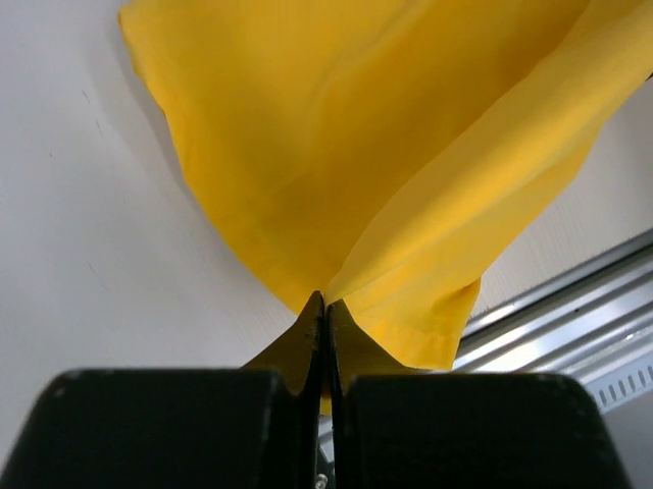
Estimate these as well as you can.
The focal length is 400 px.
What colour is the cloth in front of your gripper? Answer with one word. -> Yellow
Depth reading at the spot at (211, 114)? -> 32 cm
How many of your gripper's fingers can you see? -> I can see two of my gripper's fingers.
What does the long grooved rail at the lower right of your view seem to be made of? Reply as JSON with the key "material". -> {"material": "metal"}
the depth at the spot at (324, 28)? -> 31 cm
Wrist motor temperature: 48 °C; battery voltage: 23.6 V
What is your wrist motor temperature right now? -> My wrist motor temperature is 48 °C.
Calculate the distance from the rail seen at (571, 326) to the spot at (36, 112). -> 52 cm
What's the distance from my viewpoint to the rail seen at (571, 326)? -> 39 cm
